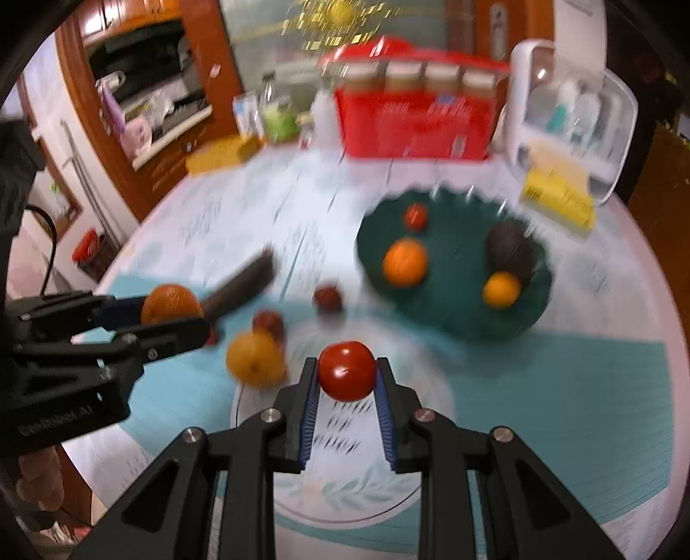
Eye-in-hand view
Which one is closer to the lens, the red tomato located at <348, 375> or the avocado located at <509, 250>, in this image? The red tomato.
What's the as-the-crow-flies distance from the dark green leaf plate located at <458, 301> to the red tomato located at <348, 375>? 7.5 in.
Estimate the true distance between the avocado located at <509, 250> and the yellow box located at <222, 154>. 23.7 in.
